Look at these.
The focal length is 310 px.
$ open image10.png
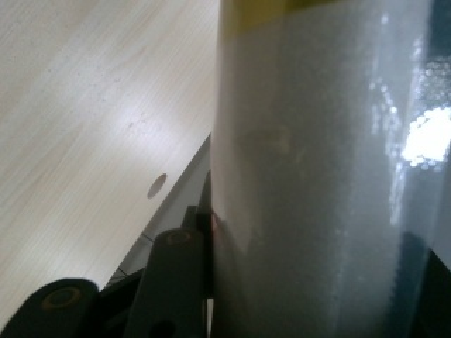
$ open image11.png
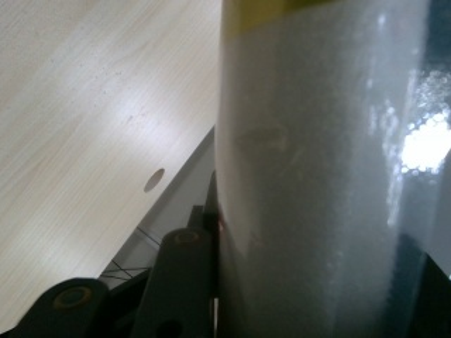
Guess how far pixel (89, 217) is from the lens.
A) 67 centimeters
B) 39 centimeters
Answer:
B
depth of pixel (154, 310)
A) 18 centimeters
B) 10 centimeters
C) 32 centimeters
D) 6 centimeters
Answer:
D
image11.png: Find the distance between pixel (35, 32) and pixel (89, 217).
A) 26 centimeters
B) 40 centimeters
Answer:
A
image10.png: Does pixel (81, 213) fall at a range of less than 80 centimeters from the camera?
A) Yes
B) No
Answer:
A
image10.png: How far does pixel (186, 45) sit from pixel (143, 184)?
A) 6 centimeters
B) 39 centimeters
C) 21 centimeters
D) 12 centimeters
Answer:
C
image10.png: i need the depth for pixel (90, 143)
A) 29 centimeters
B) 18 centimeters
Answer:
A
